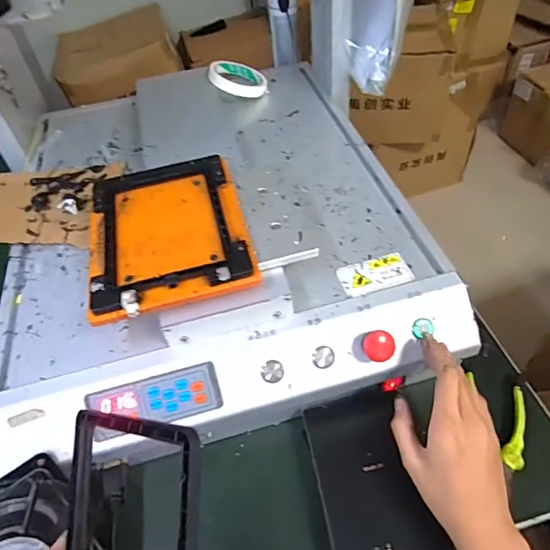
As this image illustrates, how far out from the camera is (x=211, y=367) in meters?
0.417

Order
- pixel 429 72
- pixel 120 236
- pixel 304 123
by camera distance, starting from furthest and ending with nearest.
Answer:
1. pixel 429 72
2. pixel 304 123
3. pixel 120 236

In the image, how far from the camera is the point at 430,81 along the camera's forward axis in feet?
4.620

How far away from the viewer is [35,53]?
1.894 meters

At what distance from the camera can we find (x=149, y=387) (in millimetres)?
411

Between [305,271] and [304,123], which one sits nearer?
[305,271]

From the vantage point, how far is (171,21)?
1959mm

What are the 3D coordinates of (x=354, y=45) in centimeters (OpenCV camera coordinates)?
(11.1, -32.3, 64.0)

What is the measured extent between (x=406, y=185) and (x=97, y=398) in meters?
1.627

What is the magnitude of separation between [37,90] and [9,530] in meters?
2.118

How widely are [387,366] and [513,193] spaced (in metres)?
1.618

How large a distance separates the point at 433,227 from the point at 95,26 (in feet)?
5.164

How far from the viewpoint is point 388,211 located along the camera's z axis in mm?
523

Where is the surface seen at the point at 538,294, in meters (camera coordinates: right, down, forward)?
(0.908, 0.066, 1.561)

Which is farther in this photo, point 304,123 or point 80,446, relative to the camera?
point 304,123

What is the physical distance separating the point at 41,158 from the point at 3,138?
5.3 cm

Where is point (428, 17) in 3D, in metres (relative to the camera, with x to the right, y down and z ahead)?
(0.525, -0.881, 1.554)

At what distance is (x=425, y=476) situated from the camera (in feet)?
1.212

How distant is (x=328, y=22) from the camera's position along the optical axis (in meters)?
0.631

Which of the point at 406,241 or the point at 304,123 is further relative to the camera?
the point at 304,123

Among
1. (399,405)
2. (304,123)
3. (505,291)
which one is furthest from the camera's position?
(505,291)

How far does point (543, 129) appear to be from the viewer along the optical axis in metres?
1.766

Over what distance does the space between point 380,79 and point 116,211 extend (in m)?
0.402
